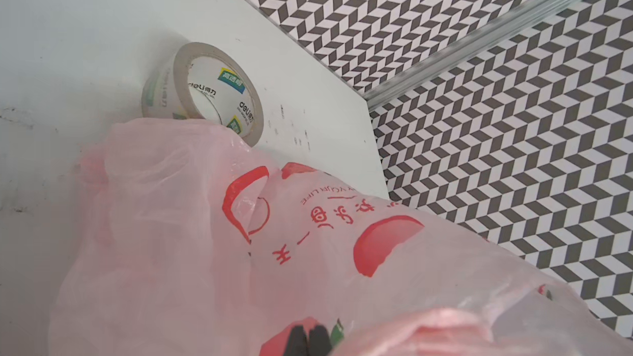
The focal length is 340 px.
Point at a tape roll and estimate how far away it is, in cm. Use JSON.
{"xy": [199, 86], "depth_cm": 34.1}
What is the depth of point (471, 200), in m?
0.648
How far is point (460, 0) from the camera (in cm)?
59.5
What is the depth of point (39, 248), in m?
0.204
